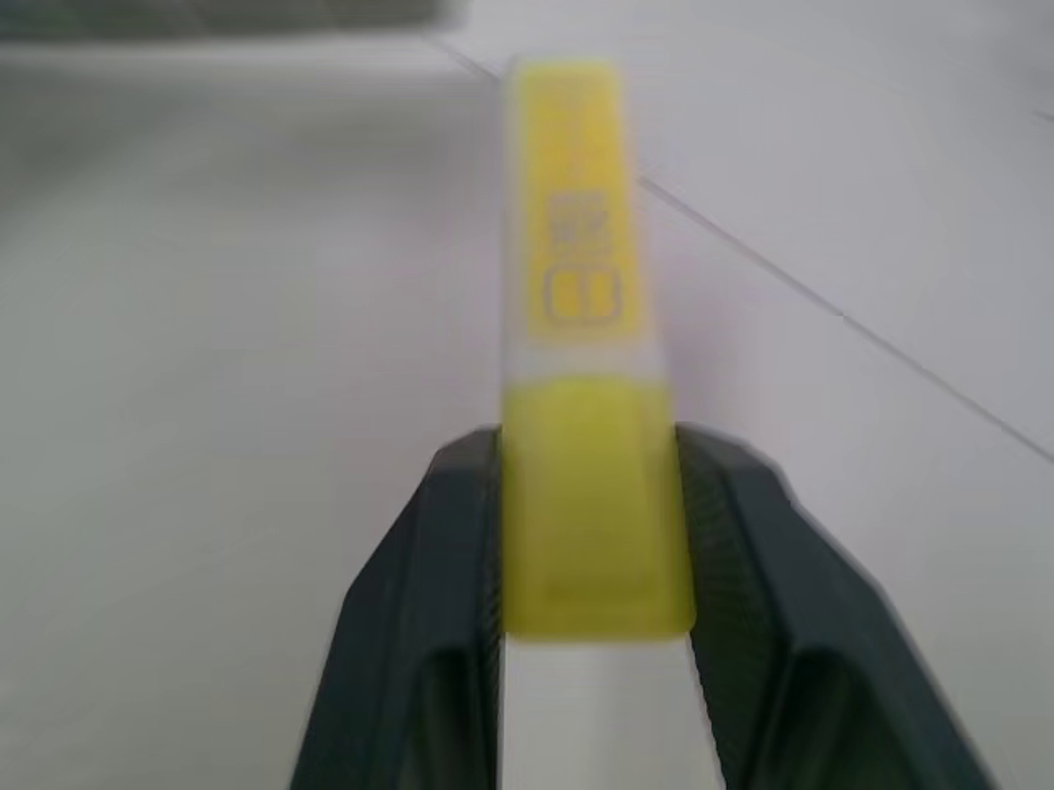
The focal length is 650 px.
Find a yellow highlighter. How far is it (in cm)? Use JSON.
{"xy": [595, 543], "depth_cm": 8.1}
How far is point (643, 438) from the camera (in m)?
0.087
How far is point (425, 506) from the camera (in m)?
0.071
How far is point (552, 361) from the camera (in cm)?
9.4
